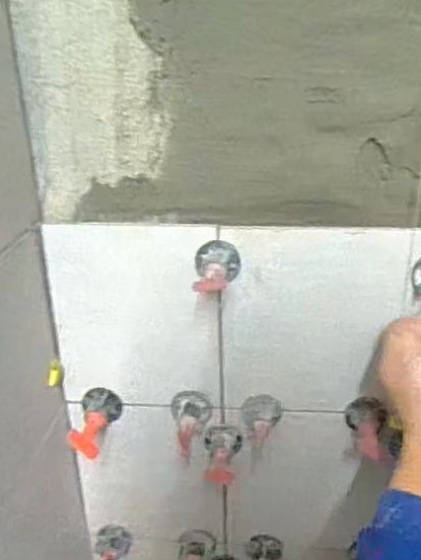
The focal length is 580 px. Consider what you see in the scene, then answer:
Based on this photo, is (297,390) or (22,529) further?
(297,390)

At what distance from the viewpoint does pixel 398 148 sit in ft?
1.26

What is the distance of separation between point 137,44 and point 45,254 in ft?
0.52

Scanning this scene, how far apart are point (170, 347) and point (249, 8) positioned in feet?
0.79

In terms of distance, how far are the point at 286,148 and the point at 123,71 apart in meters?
0.12

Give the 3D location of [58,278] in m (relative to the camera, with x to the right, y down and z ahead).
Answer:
(-0.112, 0.000, 0.432)

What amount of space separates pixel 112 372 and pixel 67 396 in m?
0.04

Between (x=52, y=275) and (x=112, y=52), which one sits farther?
(x=52, y=275)

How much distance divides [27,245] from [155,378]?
0.14 meters

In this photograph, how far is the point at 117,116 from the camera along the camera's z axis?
40.2 cm

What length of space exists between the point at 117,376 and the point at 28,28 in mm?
253

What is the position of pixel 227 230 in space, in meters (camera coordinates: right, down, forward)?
(0.012, -0.034, 0.401)

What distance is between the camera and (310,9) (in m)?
0.36

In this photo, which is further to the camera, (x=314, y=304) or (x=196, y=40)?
(x=314, y=304)

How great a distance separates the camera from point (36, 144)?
1.362 ft

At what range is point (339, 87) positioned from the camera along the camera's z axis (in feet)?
1.24

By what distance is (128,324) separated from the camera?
445 mm

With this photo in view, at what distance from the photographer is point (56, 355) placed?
0.45 m

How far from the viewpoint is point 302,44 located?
37.1 centimetres

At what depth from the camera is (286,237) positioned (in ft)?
1.32

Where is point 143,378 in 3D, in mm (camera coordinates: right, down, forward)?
(-53, 78, 459)
